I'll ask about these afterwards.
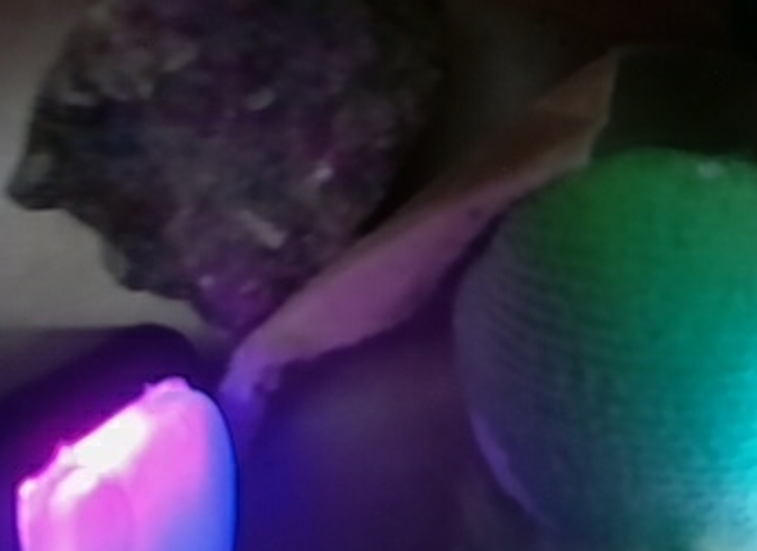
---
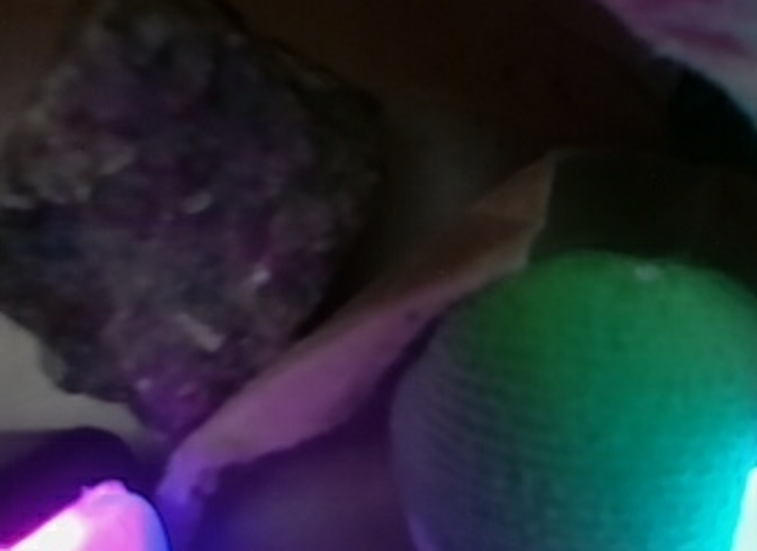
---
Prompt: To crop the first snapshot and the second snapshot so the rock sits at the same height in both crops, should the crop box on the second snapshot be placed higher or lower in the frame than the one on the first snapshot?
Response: Lower.

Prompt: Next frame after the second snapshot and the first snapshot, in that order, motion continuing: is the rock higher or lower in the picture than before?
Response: Higher.

